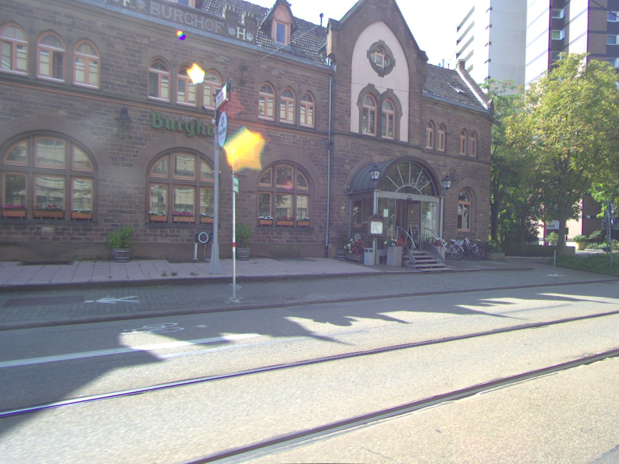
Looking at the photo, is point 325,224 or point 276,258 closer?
point 276,258

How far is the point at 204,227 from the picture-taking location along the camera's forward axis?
1431 centimetres

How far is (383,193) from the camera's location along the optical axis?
49.8ft

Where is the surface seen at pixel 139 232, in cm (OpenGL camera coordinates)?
(-581, 0, -1329)

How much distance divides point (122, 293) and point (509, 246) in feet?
83.7

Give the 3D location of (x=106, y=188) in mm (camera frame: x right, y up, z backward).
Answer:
(-6661, 1375, -12815)

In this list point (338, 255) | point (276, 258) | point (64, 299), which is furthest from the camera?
point (338, 255)

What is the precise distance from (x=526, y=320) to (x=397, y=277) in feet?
19.2

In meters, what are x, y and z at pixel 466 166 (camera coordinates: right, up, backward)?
(8.78, 3.54, -20.96)

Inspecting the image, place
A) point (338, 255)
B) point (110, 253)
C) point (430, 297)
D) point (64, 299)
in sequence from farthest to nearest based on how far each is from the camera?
point (338, 255) > point (110, 253) > point (430, 297) > point (64, 299)

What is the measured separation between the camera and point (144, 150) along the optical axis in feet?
43.8

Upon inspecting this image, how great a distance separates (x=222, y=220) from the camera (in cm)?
1463

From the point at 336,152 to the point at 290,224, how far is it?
11.8 feet

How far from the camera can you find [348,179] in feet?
54.9

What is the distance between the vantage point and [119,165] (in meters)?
13.0

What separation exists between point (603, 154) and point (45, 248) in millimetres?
23228

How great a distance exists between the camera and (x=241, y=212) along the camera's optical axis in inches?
589

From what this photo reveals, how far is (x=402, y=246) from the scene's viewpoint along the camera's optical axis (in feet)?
49.2

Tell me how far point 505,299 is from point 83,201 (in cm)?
1302

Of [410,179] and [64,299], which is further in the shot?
[410,179]

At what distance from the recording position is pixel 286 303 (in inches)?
338

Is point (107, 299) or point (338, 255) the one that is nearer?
point (107, 299)

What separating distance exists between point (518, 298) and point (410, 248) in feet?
22.9
